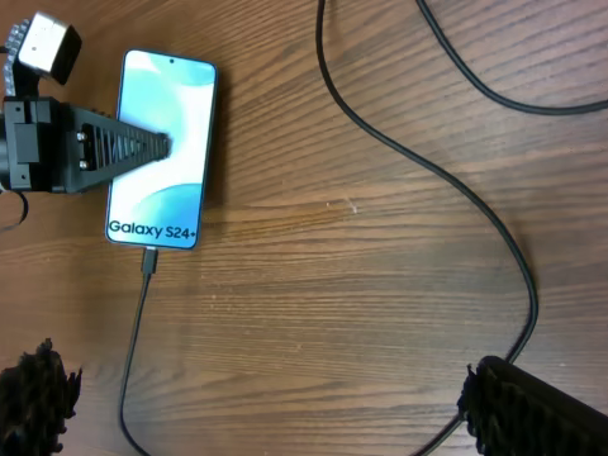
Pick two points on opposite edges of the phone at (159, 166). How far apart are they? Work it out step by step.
Physical size ≈ 15.9 cm
Edge pixels: (151, 246), (171, 56)
Size in the image = √((171 − 151)² + (246 − 56)²) = 191 px
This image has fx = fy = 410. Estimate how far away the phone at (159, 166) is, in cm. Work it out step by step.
Depth = focal length × physical size ÷ size in the image = 410 × 15.9 ÷ 191 = 34.1 cm
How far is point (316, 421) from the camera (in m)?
0.371
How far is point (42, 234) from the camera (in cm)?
53.7
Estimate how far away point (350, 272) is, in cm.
33.5
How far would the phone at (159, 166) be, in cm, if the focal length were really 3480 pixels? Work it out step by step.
Depth = focal length × physical size ÷ size in the image = 3480 × 15.9 ÷ 191 = 289.7 cm
